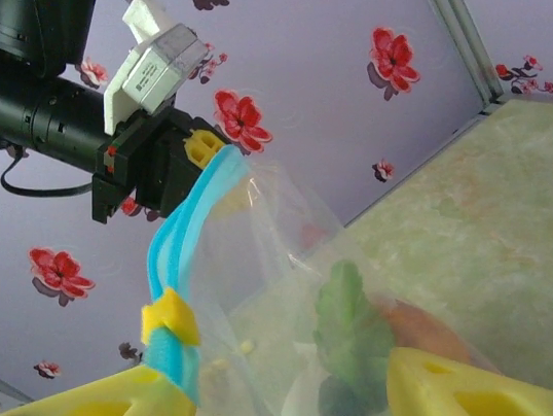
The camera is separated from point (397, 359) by 3.3 in.
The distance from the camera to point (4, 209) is 25.1 in.
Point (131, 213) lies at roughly 26.6 in from the camera.
